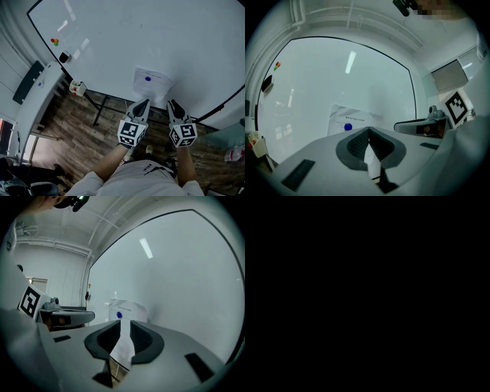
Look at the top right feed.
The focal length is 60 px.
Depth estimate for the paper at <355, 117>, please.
about 21.4 cm
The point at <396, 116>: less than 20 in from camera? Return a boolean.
true
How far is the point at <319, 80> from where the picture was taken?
about 18.7 cm
